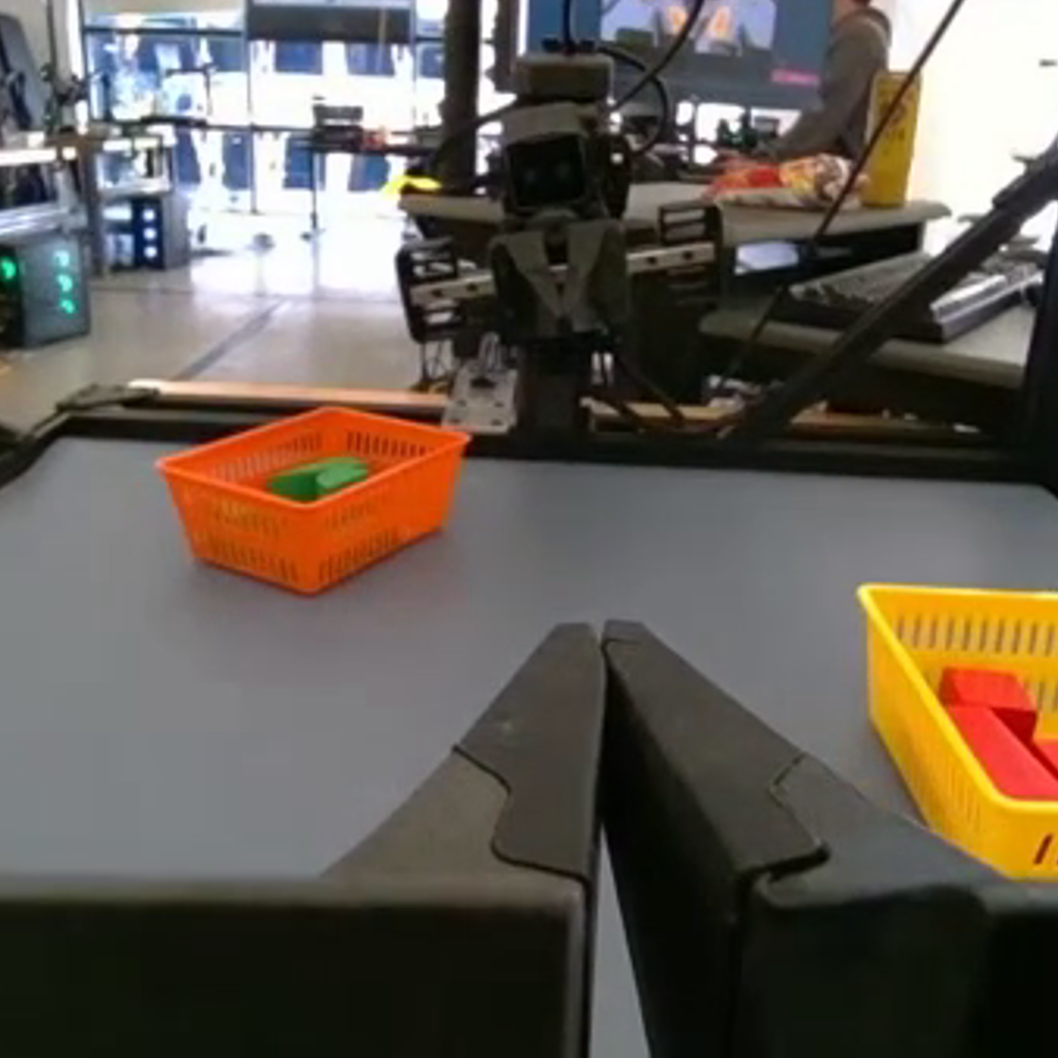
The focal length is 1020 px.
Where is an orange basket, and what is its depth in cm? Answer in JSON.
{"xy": [292, 543], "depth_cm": 51.6}
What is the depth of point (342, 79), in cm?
430.4
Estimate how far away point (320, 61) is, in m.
4.29
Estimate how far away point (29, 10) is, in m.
4.16
